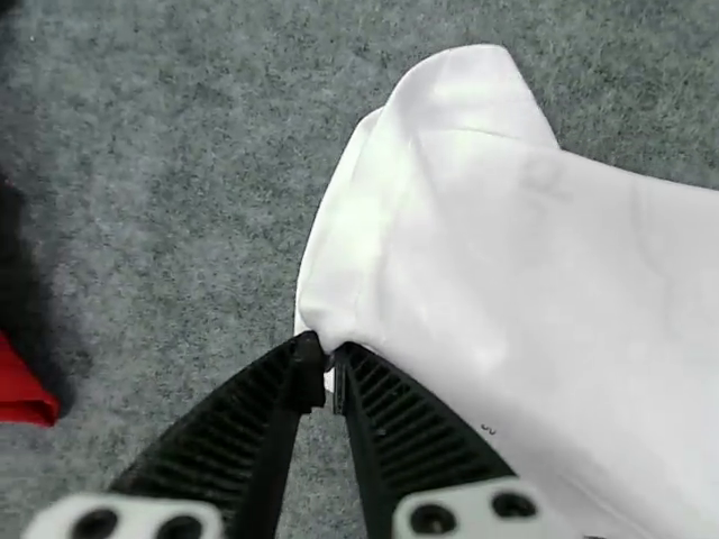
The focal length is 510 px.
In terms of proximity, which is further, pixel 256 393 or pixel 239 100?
pixel 239 100

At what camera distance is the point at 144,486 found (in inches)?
3.16

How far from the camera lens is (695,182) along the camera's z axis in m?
0.18

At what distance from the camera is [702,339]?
17.2cm

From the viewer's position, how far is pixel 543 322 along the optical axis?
16.9 cm

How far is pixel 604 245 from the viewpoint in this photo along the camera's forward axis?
0.17 m

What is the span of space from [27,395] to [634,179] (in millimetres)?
221

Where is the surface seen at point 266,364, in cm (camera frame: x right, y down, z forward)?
(-1.8, 2.3, 11.8)

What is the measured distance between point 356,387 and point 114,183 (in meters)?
0.12

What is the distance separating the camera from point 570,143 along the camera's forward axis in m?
0.18

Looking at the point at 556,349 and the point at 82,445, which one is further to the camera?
the point at 82,445

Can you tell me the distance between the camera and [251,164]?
0.18 metres

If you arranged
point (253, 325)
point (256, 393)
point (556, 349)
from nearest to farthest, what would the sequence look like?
point (256, 393) → point (556, 349) → point (253, 325)

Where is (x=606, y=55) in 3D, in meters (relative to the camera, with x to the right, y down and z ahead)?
(0.093, -0.074, 0.183)

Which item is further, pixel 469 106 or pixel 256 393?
pixel 469 106

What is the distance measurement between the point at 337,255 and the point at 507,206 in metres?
0.06

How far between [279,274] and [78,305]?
0.243 feet

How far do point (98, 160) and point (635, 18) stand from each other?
19.7 cm

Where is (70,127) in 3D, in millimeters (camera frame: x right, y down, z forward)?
(-96, -48, 179)

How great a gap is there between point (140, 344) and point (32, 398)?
0.123 ft

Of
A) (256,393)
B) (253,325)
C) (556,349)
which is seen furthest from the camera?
(253,325)

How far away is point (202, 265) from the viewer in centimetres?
18.7

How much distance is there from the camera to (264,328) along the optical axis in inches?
7.50
